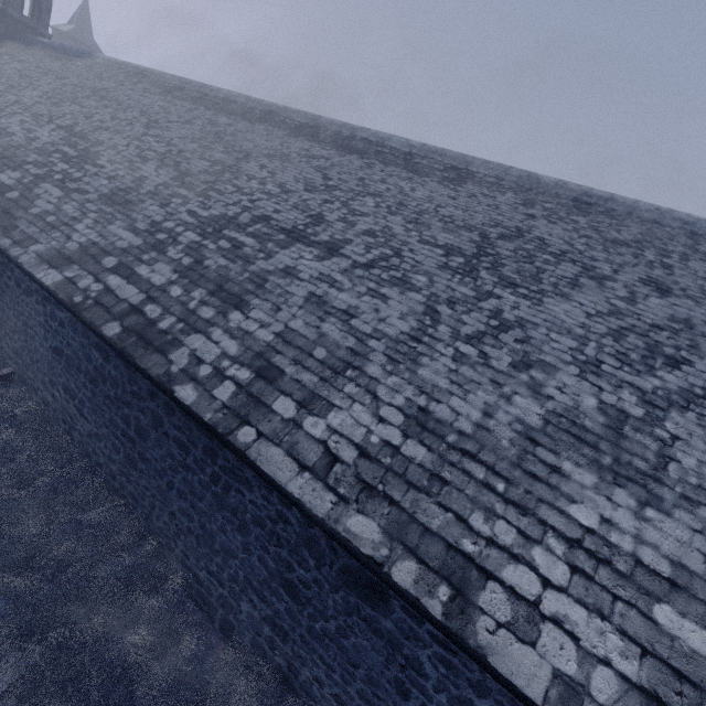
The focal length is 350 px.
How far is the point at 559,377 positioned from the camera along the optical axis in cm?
500

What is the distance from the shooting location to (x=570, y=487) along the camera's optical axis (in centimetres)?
411

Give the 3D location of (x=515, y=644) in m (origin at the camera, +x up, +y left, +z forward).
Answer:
(-2.70, -1.50, 3.26)

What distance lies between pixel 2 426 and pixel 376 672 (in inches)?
290

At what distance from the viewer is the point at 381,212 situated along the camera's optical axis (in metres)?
7.96

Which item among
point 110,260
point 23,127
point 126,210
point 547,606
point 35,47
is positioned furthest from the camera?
point 35,47

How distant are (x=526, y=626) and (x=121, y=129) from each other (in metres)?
15.4

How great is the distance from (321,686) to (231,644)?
59.8 inches

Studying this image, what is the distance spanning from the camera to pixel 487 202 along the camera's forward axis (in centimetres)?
818

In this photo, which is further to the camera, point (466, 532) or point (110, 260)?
point (110, 260)

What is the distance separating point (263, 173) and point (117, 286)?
4.93 meters

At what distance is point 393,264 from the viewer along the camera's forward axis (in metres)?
6.71

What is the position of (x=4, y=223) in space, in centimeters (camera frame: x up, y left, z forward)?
(288, 774, 785)

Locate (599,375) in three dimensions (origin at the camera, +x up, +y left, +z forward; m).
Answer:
(-0.32, -3.49, 5.00)

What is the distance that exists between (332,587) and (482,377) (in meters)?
3.31

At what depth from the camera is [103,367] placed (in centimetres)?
615

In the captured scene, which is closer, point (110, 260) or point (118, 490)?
point (118, 490)

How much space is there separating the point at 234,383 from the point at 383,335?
2.35 m

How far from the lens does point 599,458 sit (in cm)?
430

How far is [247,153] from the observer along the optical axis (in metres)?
10.2

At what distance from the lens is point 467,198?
8328 millimetres

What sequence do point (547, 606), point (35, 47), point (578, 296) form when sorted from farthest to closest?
point (35, 47)
point (578, 296)
point (547, 606)

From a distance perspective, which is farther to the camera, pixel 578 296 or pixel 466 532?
pixel 578 296
